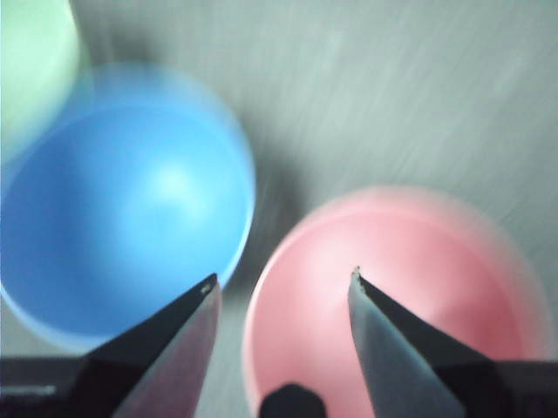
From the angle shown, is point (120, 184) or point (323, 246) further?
point (120, 184)

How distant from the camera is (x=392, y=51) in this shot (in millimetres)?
314

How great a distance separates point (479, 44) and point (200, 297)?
12.30 inches

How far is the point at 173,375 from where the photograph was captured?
89 mm

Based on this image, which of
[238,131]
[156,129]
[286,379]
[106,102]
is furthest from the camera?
[238,131]

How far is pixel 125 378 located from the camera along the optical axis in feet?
0.221

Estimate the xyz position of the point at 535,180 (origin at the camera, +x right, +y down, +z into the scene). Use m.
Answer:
(0.181, -0.020, 0.286)

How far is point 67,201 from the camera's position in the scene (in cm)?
24.9

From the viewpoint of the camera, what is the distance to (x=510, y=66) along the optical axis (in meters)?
0.310

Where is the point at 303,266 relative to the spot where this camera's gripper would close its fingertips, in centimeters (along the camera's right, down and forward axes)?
(1.1, 1.0, 10.4)

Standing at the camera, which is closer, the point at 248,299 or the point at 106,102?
the point at 106,102

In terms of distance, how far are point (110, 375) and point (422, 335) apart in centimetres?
6.5

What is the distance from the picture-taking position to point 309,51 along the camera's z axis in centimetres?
31.5

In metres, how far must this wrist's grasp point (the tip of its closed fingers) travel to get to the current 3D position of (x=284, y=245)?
0.070

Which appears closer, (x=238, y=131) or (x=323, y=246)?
(x=323, y=246)

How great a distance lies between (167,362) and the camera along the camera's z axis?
8.5 cm

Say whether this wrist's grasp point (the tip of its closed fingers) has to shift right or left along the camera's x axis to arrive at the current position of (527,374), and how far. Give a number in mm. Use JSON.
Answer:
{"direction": "right", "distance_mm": 35}

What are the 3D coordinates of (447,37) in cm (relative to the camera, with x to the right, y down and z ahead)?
(12.9, -13.6, 31.6)

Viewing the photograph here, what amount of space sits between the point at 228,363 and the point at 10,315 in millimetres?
155

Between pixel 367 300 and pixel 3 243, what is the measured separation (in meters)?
0.201

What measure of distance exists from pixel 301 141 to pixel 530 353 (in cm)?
19.3

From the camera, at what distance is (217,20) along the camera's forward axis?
0.321m

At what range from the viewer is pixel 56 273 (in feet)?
0.746

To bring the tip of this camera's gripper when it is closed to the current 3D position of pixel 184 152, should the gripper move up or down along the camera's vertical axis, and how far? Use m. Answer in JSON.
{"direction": "up", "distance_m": 0.064}

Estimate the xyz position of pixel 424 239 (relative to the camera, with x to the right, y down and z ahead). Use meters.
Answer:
(0.082, 0.019, 0.235)

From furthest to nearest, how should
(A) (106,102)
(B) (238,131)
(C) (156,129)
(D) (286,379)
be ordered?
(B) (238,131) → (C) (156,129) → (A) (106,102) → (D) (286,379)

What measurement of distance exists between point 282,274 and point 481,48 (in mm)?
247
